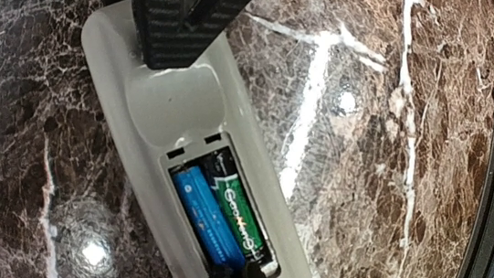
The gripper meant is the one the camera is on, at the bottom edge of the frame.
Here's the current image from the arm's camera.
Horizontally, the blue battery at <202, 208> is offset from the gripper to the left.
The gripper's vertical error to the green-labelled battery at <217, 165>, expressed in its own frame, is 1.2 inches up.
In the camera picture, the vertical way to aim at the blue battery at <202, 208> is up.
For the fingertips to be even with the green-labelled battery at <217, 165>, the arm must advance 0.8 inches.
